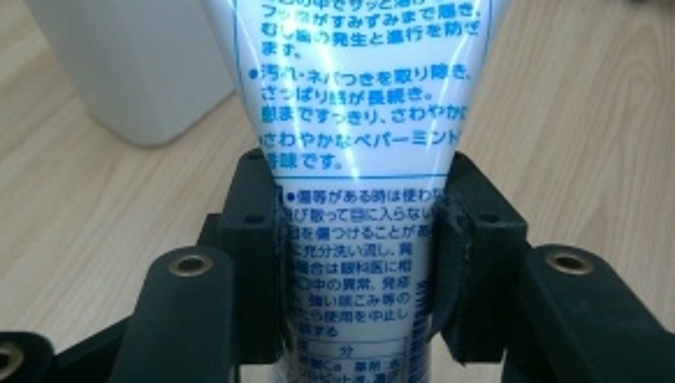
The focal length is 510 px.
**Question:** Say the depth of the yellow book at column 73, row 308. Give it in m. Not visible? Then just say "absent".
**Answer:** absent

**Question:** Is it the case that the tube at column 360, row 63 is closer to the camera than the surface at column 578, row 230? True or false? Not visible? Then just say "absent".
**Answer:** True

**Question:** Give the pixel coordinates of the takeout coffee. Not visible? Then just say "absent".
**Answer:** absent

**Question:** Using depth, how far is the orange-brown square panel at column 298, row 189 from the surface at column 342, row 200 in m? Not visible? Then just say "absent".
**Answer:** absent

